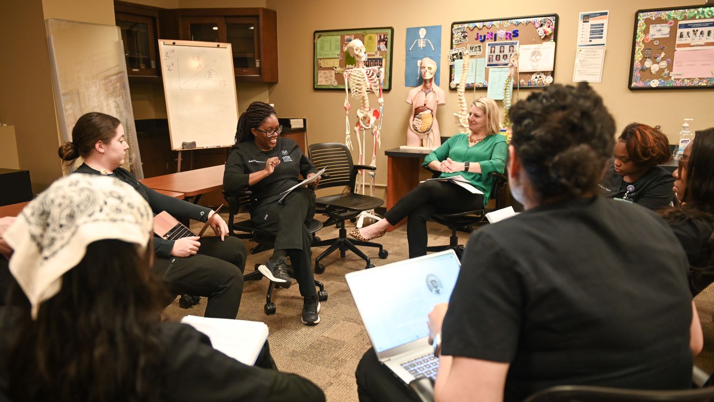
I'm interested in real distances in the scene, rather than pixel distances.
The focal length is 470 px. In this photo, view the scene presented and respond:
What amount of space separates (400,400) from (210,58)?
4.38 meters

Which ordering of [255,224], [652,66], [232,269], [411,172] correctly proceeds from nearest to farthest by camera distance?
[232,269], [255,224], [652,66], [411,172]

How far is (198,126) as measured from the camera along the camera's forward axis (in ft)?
15.3

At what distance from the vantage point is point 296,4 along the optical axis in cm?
514

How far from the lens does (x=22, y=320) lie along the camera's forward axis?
2.46 feet

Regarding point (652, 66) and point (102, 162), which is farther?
point (652, 66)

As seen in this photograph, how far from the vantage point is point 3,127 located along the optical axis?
164 inches

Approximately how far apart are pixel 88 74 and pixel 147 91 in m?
1.34

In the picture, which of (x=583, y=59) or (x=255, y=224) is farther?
(x=583, y=59)

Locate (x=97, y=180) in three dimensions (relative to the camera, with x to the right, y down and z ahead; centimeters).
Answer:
(-43, -3, 77)

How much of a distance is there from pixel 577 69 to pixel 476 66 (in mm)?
860

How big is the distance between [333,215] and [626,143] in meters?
1.85

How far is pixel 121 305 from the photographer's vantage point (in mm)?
738

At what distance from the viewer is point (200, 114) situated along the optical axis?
4.69 metres

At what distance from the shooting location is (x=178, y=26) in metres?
5.00

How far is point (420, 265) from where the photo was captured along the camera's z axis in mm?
1399

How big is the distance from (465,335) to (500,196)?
9.88 ft

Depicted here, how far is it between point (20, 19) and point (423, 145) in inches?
144

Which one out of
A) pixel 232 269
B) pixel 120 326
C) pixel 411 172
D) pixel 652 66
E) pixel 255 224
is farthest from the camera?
pixel 411 172

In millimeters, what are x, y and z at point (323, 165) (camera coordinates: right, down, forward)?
(-267, -286, 3709)

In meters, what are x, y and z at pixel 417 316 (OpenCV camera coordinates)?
(0.18, 0.33, 1.34)

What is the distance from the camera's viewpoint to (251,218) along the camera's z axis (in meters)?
2.91

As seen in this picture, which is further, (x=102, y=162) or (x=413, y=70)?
(x=413, y=70)
